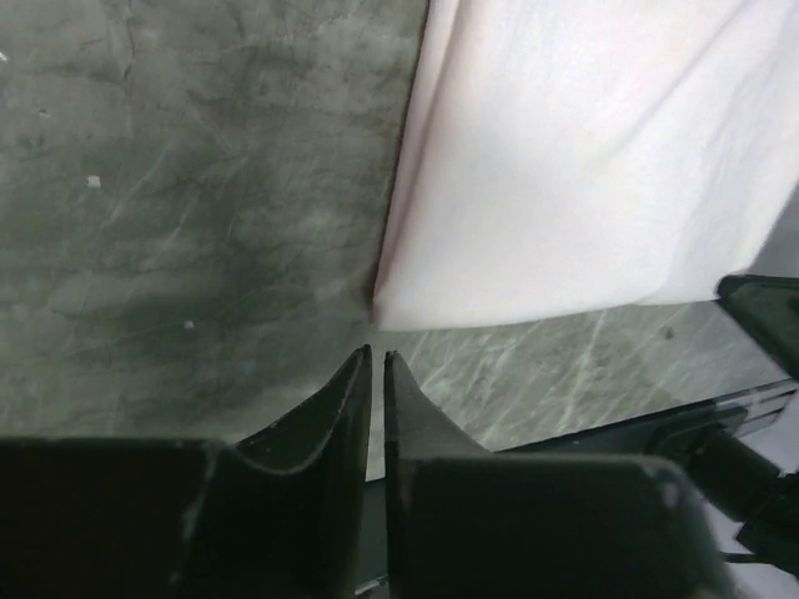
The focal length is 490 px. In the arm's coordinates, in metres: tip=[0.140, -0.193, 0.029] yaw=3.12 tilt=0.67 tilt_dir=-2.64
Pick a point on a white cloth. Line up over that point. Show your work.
White cloth: at (587, 164)
Where the gripper would land: (344, 326)
Gap right in the picture ≈ 0.090 m
Gap up in the picture ≈ 0.045 m
Picture right, in the arm's axes = (cos(yaw), sin(yaw)) = (cos(3.12), sin(3.12)) = (-1.000, 0.022)
Picture up, in the arm's axes = (-sin(yaw), cos(yaw)) = (-0.022, -1.000)
Move = gap right × picture right + gap up × picture up = 0.090 × (-1.000, 0.022) + 0.045 × (-0.022, -1.000) = (-0.091, -0.043) m
Goal = tip + move = (0.140, -0.193) + (-0.091, -0.043) = (0.049, -0.236) m
Distance to move = √((-0.091)² + (-0.043)²) = 0.101 m
Lined up before the move (within 0.02 m)? 0.101 ≥ 0.02, so no
